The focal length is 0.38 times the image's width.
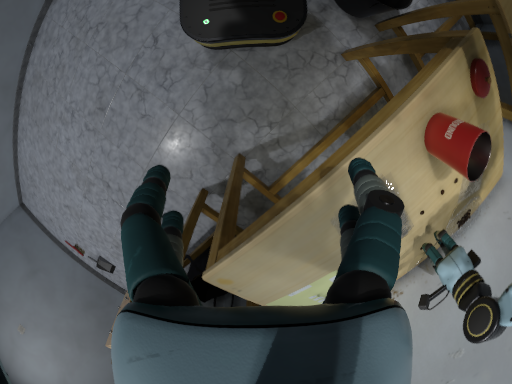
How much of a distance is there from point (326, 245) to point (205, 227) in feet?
3.358

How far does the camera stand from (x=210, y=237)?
1084 millimetres

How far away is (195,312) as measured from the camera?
3.5 centimetres

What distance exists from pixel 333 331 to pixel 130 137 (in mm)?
1183

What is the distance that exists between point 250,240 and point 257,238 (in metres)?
0.015

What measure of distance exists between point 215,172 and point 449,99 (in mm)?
1002

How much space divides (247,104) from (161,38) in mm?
558

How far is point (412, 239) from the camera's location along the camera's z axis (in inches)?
13.06

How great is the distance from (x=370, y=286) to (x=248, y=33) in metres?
0.704

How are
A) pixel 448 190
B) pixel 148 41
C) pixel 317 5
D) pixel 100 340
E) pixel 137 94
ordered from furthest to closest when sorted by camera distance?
pixel 100 340, pixel 137 94, pixel 148 41, pixel 317 5, pixel 448 190

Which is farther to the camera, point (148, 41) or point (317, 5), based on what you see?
point (148, 41)

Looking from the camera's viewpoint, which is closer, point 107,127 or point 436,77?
point 436,77

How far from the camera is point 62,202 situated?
1.160 metres

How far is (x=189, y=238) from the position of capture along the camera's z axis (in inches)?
29.94

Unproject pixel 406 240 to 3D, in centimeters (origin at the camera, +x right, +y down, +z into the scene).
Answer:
(33.3, 10.7, 33.2)

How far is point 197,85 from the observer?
2.584 ft

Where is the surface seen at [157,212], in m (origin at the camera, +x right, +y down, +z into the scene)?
(-0.045, 0.009, 0.082)

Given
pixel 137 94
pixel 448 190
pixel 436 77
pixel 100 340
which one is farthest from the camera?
pixel 100 340

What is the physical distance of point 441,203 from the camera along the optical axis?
0.922 ft

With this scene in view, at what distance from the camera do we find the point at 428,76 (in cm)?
18.5

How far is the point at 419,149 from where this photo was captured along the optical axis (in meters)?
0.226

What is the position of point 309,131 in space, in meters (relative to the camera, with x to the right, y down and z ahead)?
(0.264, -0.298, 0.905)

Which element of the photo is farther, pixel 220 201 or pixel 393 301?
pixel 220 201
